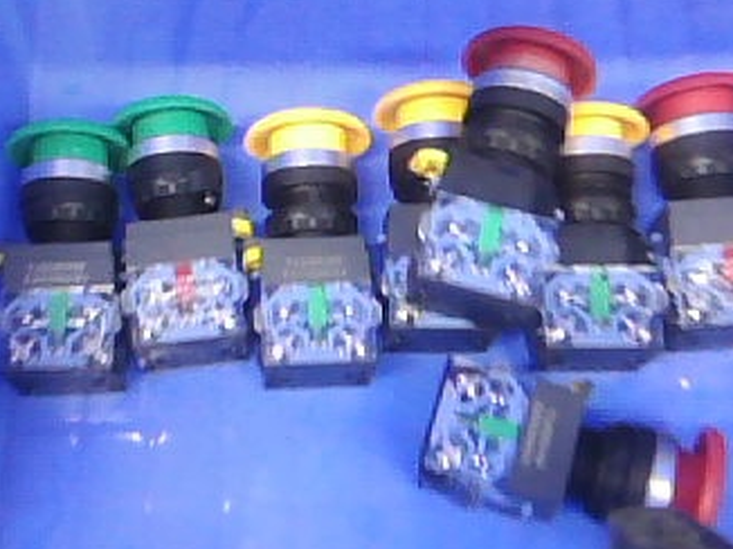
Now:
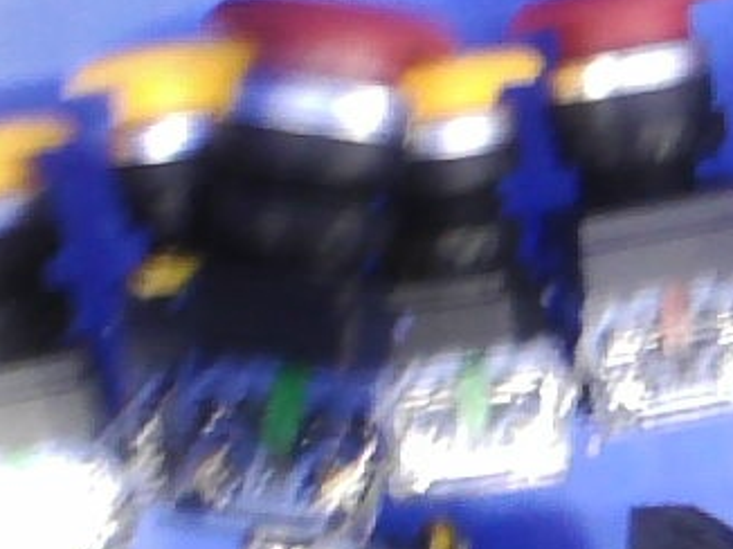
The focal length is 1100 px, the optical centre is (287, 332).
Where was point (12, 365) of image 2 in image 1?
[326, 237]
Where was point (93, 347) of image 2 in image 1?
[369, 246]
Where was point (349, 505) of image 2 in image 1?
[524, 296]
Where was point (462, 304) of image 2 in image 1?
[597, 233]
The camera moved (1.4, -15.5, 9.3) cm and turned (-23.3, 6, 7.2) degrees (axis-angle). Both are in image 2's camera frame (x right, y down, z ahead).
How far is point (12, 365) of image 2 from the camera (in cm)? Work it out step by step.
Match in image 1: (326, 237)
Lens distortion: small
With the camera's turn undone = (326, 237) rotated by (23.3, -6, -7.2) degrees = (162, -256)
Shift in y = -256 - 365 = -621 px
Pixels from centre = -256 - 332 = -588 px
Depth = (focal length × move down - pixels from centre × move ahead) / shift = (1100 × (-15.5) - (-588) × 9.3) / (-621) = (-17050 - (-5468.4)) / (-621) = -11581.6 / (-621) = 18.6 cm
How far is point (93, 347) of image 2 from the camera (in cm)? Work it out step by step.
Match in image 1: (369, 246)
Lens distortion: small
With the camera's turn undone = (369, 246) rotated by (23.3, -6, -7.2) degrees = (212, -249)
Shift in y = -249 - 347 = -596 px
Pixels from centre = -249 - 332 = -581 px
Depth = (focal length × move down - pixels from centre × move ahead) / shift = (1100 × (-15.5) - (-581) × 9.3) / (-596) = (-17050 - (-5403.3)) / (-596) = -11646.7 / (-596) = 19.5 cm
